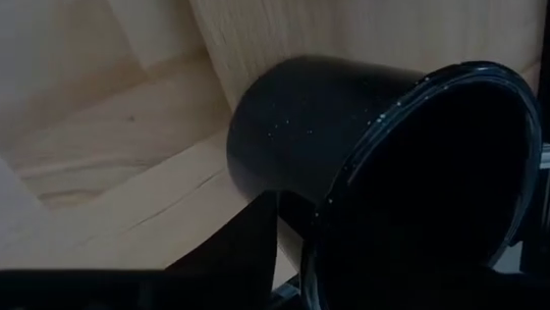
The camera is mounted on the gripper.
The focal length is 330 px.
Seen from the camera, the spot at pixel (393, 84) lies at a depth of 4 inches.
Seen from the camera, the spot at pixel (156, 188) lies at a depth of 8 inches.
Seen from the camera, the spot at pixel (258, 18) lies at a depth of 6 inches.
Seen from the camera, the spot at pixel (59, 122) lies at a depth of 6 inches.
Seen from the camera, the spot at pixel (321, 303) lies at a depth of 3 inches.
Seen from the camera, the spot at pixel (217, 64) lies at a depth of 6 inches.
